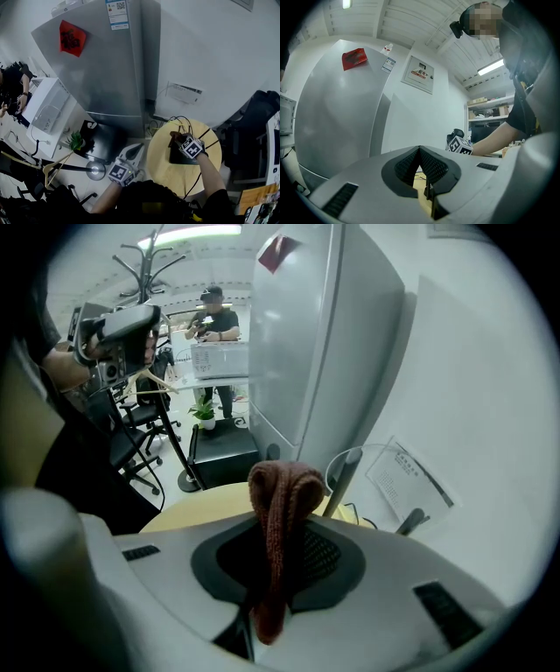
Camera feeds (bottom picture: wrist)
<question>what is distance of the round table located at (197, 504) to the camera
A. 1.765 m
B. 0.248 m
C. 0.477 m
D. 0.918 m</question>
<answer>B</answer>
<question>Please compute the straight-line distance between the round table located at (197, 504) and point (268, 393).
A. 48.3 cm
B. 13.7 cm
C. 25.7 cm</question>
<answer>A</answer>
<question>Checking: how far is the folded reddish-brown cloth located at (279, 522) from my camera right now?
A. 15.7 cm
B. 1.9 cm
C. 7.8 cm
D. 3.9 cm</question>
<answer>C</answer>
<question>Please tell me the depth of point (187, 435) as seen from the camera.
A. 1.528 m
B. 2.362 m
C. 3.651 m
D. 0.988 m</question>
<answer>A</answer>
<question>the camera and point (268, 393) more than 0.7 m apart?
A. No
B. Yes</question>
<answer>A</answer>
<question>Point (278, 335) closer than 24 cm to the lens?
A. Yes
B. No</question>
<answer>B</answer>
